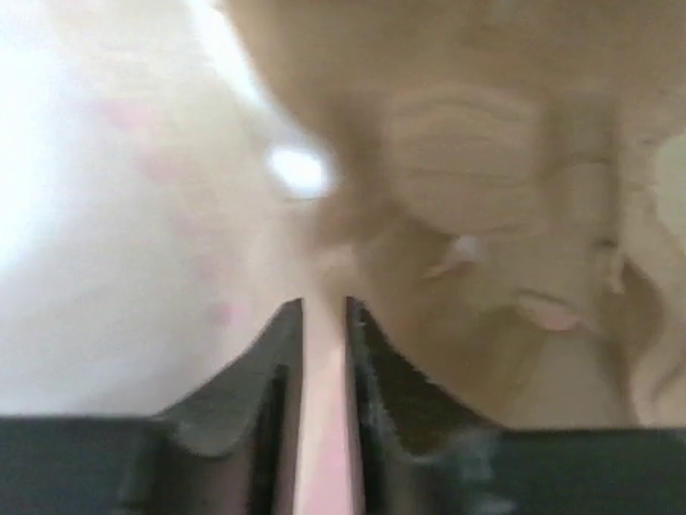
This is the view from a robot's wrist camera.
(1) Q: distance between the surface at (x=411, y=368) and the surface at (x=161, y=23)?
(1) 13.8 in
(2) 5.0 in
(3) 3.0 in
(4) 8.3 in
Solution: (2)
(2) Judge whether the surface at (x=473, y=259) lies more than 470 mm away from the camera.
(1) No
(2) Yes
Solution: (1)
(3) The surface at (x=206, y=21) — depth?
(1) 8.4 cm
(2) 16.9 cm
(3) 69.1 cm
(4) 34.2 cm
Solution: (2)
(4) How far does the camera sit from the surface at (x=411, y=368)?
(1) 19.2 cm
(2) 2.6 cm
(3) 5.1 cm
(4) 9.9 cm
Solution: (4)
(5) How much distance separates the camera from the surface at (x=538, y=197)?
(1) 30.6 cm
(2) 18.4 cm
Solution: (2)
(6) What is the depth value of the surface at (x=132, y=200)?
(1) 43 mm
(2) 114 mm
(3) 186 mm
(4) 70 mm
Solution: (3)
